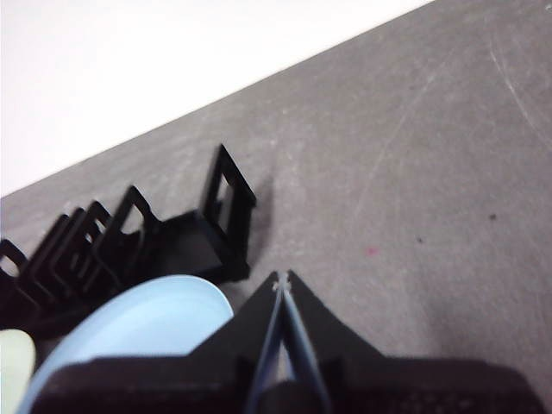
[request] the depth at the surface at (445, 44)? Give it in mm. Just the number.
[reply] 522
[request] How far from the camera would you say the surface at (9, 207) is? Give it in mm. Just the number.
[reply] 826
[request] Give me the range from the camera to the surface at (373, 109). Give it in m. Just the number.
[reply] 0.476
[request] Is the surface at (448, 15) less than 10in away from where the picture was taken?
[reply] no
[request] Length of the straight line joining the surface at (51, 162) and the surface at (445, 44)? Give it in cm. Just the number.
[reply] 82.7
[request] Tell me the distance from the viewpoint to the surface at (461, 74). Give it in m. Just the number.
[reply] 0.446
